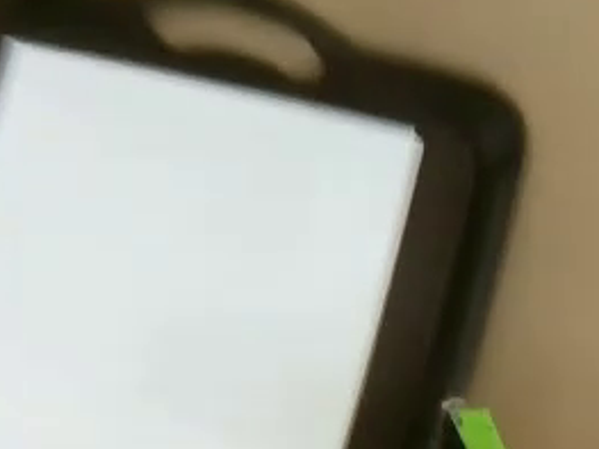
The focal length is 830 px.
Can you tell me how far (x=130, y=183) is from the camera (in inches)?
15.38

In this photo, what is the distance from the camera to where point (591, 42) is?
37.9 cm

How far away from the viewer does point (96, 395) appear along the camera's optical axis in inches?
15.03

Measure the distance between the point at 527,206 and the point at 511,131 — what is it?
41mm

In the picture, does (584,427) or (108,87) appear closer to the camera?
(584,427)

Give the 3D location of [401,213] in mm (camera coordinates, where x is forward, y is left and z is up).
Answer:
(377, -47, 5)

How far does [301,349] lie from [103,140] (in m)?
0.140

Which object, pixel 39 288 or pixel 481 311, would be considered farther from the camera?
pixel 39 288

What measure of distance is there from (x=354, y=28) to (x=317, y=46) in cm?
2.9

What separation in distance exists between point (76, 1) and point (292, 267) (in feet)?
0.547

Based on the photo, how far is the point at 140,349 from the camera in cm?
38.2

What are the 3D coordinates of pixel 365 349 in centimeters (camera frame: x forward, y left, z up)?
(37.2, -3.1, -5.7)

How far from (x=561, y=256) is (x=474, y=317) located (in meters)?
0.056

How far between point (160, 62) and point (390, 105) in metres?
0.114

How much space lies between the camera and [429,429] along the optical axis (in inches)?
14.03

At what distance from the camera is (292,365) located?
375 millimetres

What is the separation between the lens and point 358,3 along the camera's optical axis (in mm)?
389

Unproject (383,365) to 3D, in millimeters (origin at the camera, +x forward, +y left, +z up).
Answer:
(370, -39, -64)

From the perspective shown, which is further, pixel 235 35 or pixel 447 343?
pixel 235 35

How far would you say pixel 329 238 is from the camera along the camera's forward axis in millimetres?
379

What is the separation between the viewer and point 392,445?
366 millimetres
